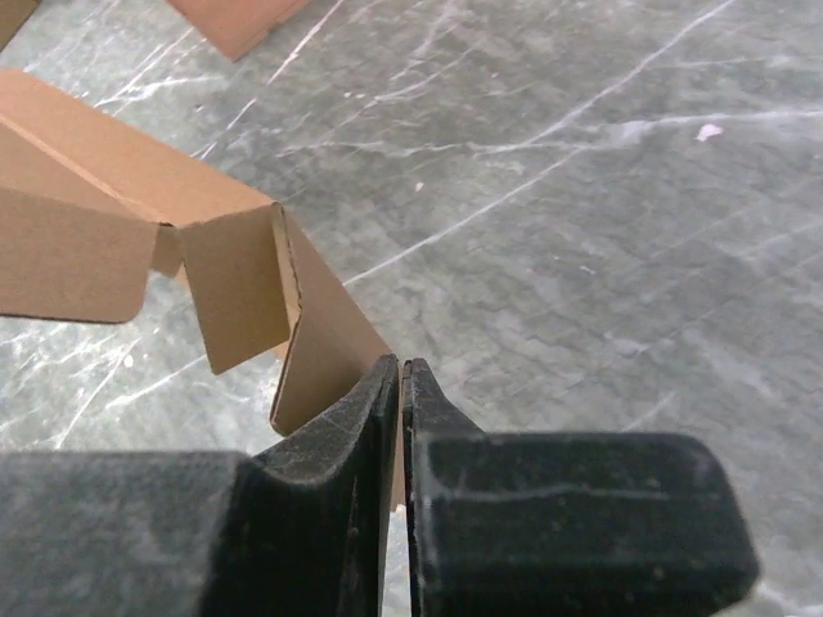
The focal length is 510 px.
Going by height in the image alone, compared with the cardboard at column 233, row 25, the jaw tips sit lower.
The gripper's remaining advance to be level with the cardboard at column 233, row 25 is 30.1 centimetres.
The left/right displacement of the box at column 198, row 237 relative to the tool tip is 5.9 centimetres left.
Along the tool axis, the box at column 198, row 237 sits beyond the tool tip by 2.2 centimetres.
